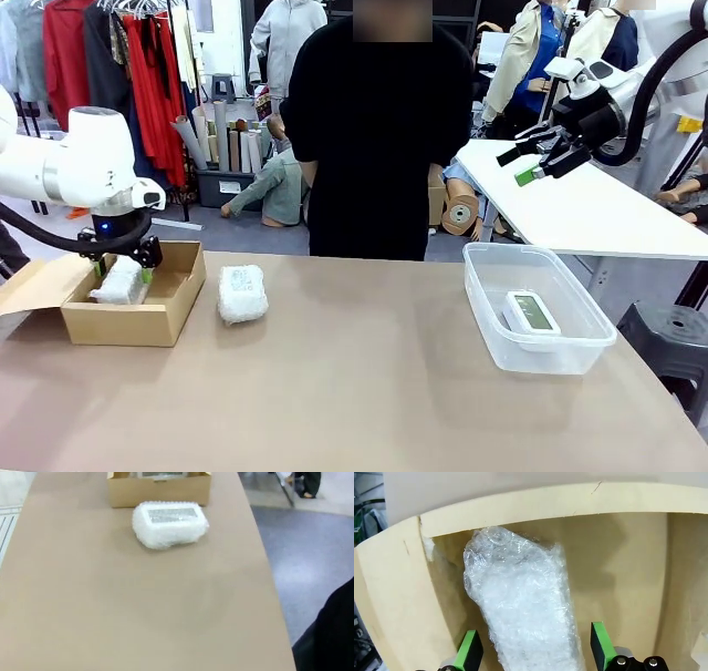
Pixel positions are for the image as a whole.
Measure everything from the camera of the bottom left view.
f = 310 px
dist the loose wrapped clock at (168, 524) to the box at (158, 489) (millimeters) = 137
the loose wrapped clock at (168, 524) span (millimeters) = 160
